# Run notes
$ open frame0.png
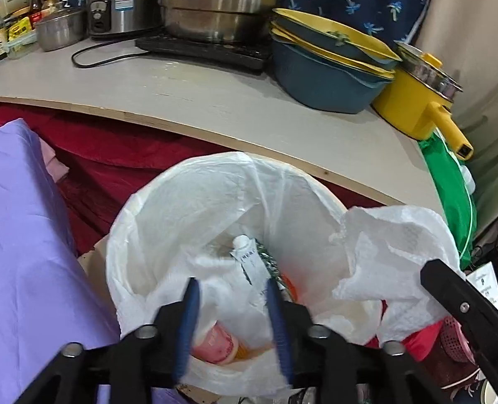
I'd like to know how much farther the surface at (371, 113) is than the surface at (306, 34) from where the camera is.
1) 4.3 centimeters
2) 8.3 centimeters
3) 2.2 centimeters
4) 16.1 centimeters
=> 4) 16.1 centimeters
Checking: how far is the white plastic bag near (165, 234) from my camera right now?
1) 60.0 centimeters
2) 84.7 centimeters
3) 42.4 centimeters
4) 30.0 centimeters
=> 4) 30.0 centimeters
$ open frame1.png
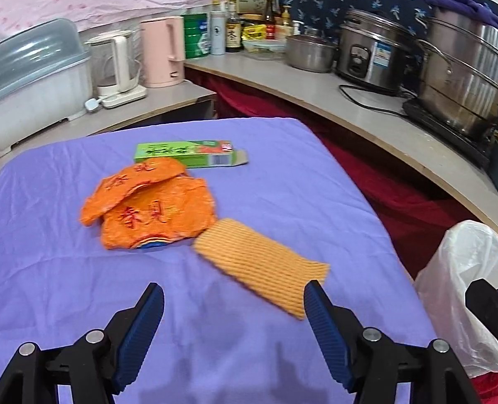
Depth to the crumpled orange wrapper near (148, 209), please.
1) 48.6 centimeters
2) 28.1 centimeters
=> 2) 28.1 centimeters
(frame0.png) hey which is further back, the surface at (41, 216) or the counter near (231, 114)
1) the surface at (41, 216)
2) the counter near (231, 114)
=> 2) the counter near (231, 114)
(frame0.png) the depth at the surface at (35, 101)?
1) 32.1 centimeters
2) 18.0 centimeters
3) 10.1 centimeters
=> 1) 32.1 centimeters
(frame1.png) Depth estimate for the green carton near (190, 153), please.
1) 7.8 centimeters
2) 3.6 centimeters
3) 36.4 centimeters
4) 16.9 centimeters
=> 3) 36.4 centimeters
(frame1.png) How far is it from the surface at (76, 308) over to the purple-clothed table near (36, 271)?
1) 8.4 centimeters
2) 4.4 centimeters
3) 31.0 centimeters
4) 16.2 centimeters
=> 1) 8.4 centimeters
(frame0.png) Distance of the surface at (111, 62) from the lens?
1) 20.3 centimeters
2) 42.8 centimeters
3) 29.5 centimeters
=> 2) 42.8 centimeters
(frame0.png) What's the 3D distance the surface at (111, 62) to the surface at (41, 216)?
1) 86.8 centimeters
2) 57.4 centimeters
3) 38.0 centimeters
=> 3) 38.0 centimeters
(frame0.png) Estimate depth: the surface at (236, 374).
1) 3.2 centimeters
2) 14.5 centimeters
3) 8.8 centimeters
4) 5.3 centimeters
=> 2) 14.5 centimeters
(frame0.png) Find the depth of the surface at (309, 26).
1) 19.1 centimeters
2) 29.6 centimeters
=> 2) 29.6 centimeters
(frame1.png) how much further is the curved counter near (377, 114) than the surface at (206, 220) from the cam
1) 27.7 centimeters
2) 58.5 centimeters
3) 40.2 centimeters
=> 1) 27.7 centimeters
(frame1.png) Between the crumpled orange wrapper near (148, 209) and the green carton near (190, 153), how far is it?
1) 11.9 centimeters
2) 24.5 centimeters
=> 1) 11.9 centimeters
